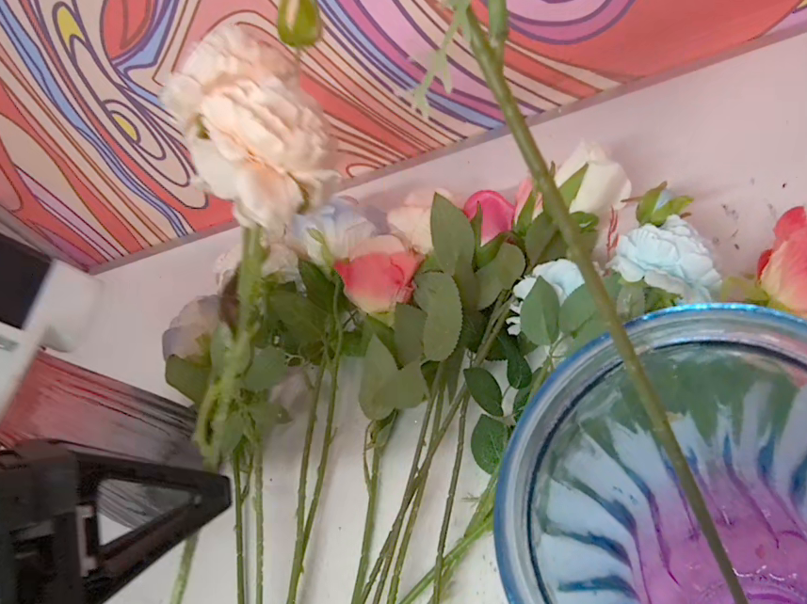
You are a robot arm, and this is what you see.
### If you read the photo like a line of English text, does the vase come before or after the middle?
after

### Calling sorted(objects, key=lambda o: o.y) on pixel coordinates with y pointing down, which is first, the white flower at (664, 257) or the vase?
the white flower

### Which has less clearance from the photo's bottom edge, the white flower at (664, 257) or the vase?
the vase

### If a ripple spread out evenly in all directions from the camera, which object would it pass second, the white flower at (664, 257) or the vase?
the white flower

### If the image were rotated 180 degrees, which side would the vase be on, right or left?
left

### Suppose a person claims the vase is closer to the lens than the white flower at (664, 257). Is that person right or wrong?
right

